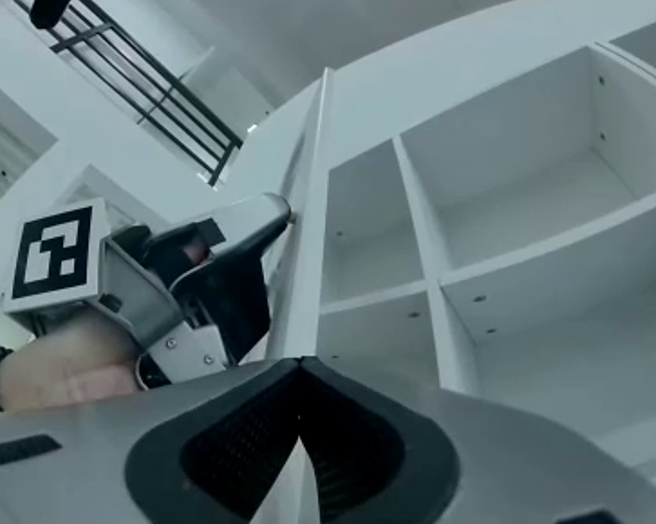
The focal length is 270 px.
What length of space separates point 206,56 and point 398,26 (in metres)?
2.870

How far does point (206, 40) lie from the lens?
245.9 centimetres

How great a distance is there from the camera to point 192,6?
84.19 inches

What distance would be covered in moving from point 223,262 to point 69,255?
0.087 meters

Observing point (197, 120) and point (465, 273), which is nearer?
point (465, 273)

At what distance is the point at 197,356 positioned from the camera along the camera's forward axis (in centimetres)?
13.6

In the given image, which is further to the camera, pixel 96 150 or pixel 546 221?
pixel 96 150

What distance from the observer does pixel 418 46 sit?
3.974 feet

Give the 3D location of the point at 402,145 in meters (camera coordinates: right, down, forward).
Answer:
(0.134, -0.201, 0.448)

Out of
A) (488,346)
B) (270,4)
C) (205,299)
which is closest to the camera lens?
(205,299)

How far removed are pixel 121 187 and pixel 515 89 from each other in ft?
5.371

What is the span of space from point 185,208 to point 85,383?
162.4 cm

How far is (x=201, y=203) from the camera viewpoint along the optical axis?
161.8 cm

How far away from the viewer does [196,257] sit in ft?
0.495

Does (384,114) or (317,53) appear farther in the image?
(317,53)

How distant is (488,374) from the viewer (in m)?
0.410

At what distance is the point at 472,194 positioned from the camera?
1.882 feet

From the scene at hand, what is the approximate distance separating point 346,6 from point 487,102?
427.0 cm

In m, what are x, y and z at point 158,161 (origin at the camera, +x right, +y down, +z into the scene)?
(-1.026, -0.593, 1.389)

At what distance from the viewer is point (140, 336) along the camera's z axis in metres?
0.116

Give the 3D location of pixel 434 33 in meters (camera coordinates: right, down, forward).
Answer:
(0.635, -1.246, 1.180)

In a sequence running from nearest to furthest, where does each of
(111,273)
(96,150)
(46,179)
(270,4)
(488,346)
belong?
(111,273) → (488,346) → (46,179) → (96,150) → (270,4)

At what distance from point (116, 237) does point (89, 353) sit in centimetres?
6.4
